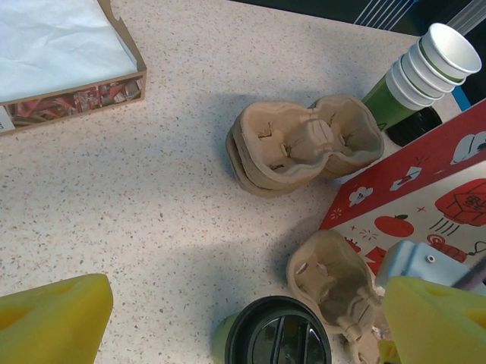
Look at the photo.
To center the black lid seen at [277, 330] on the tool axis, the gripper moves 2.4cm to the right and 13.1cm down.
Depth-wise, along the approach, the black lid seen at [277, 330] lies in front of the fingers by 8.2cm.
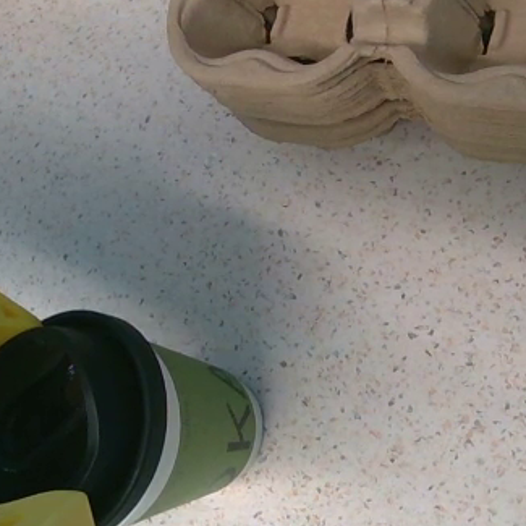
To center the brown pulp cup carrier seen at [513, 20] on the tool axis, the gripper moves 7.3cm to the right and 5.5cm up.
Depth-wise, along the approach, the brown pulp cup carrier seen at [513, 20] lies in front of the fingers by 22.6cm.
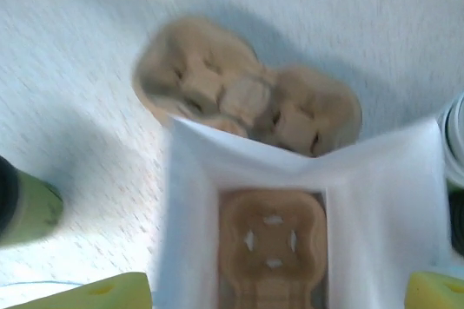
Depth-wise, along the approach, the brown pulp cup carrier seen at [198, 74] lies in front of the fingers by 29.3cm.
